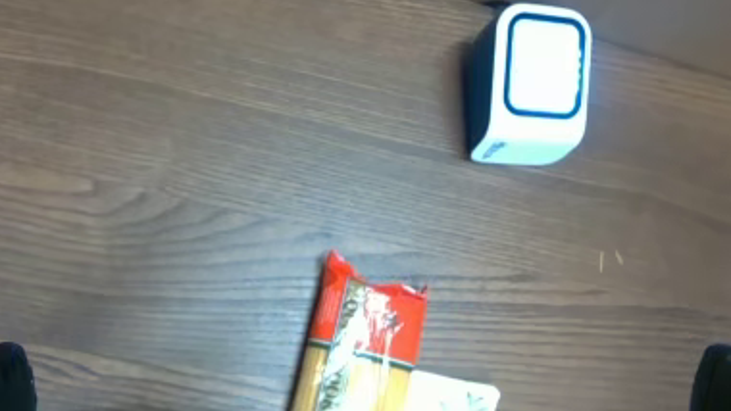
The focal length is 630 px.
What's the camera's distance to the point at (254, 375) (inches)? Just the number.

18.7

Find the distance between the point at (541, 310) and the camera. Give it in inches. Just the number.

21.6

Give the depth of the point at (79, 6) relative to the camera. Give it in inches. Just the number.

19.7

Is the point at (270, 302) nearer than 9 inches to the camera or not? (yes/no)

No.

